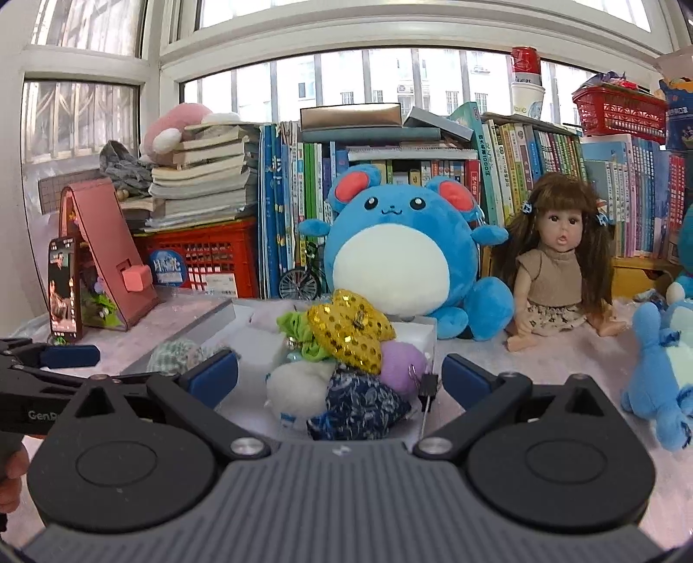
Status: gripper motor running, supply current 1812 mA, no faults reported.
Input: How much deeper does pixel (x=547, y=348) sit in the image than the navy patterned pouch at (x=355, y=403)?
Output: 12.1 cm
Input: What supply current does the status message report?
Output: The reported supply current is 1812 mA.
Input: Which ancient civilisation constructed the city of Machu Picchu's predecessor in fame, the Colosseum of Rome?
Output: The Romans
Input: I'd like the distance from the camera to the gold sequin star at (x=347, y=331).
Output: 27.3 cm
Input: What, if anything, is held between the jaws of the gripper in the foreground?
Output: Nothing; the jaws are open
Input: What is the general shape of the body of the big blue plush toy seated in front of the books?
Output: Its body is round, much like a ball.
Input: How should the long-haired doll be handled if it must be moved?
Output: It should be grasped gently around the torso, taking care not to pull or snag its hair.
